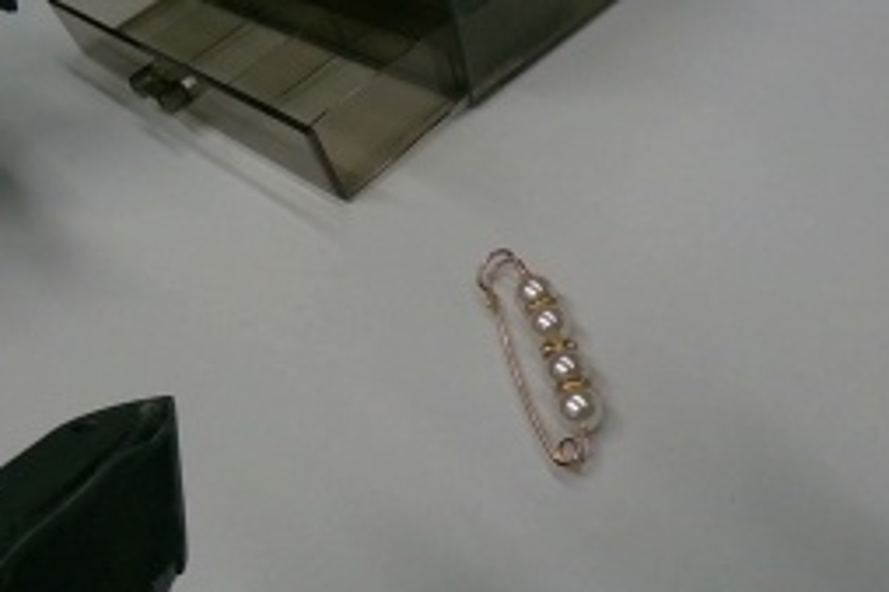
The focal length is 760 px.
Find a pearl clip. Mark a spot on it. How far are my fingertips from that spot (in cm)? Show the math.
Where the fingertips would meet: pixel (527, 408), depth ≈ 11.2 cm
Pearl clip: pixel (579, 404), depth ≈ 18.5 cm
Ahead = object depth - fingertip depth = 18.5 - 11.2 = 7.3 cm
Right of the fingertips ≈ 1.8 cm
Down from the fingertips ≈ 0.3 cm
Straight-line distance = sqrt(ahead^2 + right^2 + down^2) = sqrt(7.3^2 + 1.8^2 + 0.3^2) = 7.5 cm
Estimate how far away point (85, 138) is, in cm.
34.3
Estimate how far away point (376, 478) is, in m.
0.19
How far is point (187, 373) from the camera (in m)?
0.23
